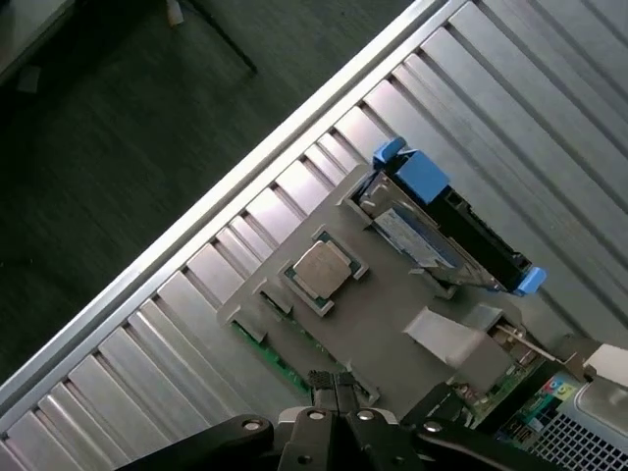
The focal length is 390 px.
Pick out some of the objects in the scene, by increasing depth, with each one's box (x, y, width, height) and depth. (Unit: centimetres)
- green circuit board: [452, 357, 92, 71], 29.4 cm
- green circuit board: [232, 322, 78, 70], 34.8 cm

